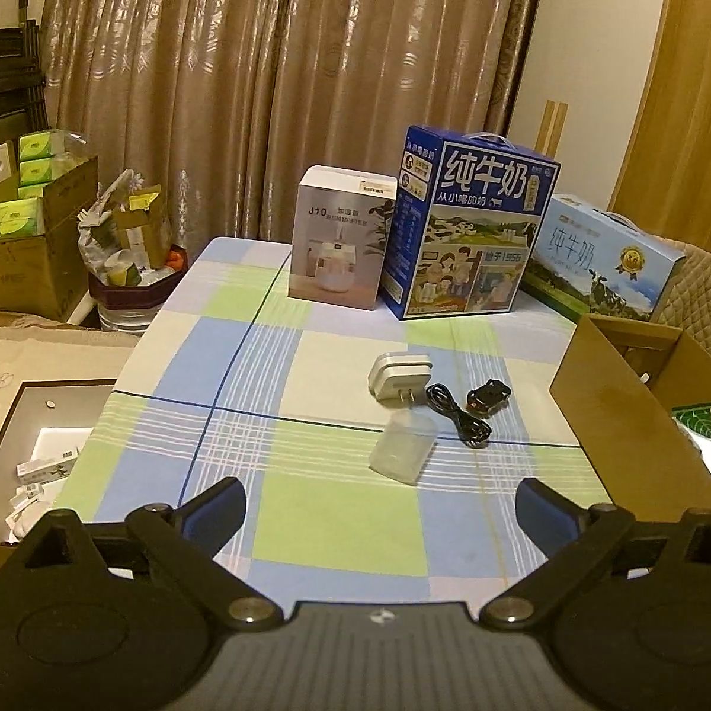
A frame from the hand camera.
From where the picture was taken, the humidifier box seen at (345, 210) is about 564 millimetres away.
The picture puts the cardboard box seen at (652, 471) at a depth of 378 millimetres.
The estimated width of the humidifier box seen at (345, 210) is 128 millimetres.
